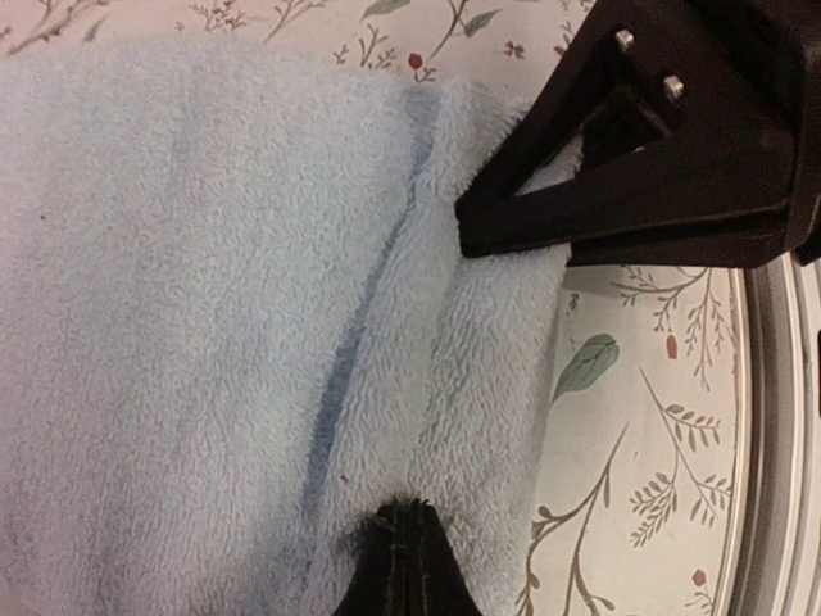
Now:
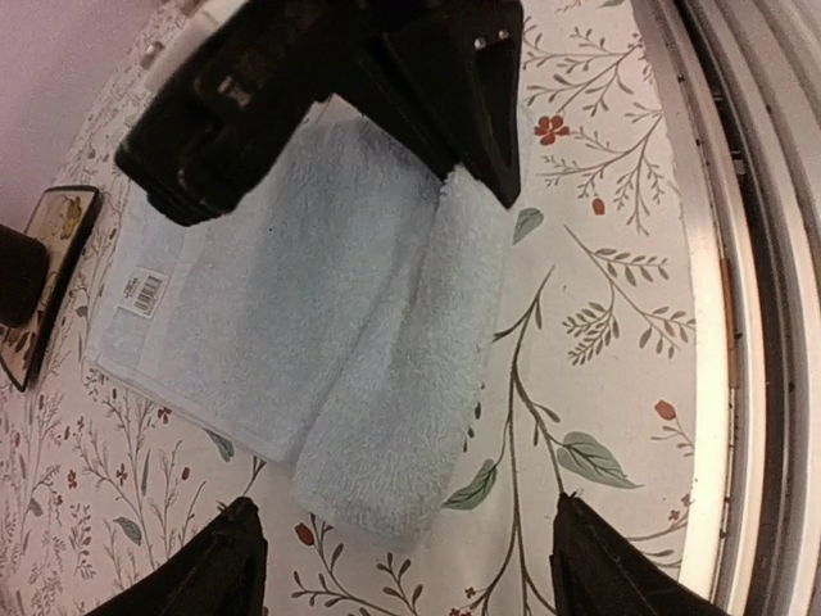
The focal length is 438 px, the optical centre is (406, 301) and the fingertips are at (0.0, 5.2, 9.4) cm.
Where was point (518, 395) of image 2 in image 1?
[577, 590]
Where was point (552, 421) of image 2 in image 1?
[607, 610]
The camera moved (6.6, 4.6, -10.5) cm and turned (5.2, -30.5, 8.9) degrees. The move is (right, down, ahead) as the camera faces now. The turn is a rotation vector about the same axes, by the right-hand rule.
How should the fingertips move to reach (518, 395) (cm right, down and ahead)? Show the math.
Match in image 1: (577, 590)
Lens distortion: too large to triangulate
Depth ~ 15.9 cm
Right of the camera ~ 4.2 cm
Down from the camera ~ 3.6 cm
From the fingertips = (right, down, depth) - fingertips = (4.2, 3.6, 15.9) - (0.0, 5.2, 9.4) = (4.2, -1.6, 6.5) cm
If I closed now, would that point be between the fingertips? no
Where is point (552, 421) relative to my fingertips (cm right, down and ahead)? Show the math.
Match in image 1: (607, 610)
Lens distortion: too large to triangulate
Depth ~ 15.1 cm
Right of the camera ~ 5.4 cm
Down from the camera ~ 4.4 cm
From the fingertips = (right, down, depth) - fingertips = (5.4, 4.4, 15.1) - (0.0, 5.2, 9.4) = (5.4, -0.8, 5.7) cm
If I closed now, would that point be between the fingertips? no
